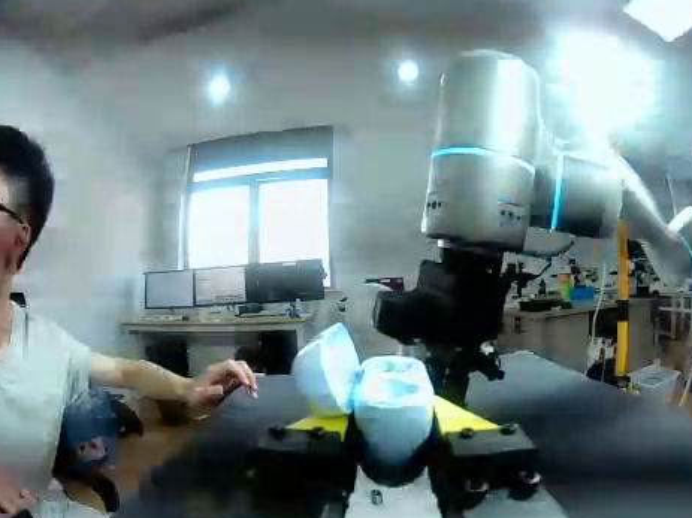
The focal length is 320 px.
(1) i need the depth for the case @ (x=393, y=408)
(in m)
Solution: It's 0.084 metres away.
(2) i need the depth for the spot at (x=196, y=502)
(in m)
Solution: It's 0.213 metres away.
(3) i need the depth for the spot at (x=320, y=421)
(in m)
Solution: It's 0.087 metres away.
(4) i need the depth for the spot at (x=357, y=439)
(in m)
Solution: It's 0.088 metres away.
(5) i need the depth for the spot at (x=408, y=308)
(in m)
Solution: It's 0.253 metres away.
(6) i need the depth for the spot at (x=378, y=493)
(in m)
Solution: It's 0.219 metres away.
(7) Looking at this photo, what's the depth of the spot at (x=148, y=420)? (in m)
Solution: Around 1.823 metres.
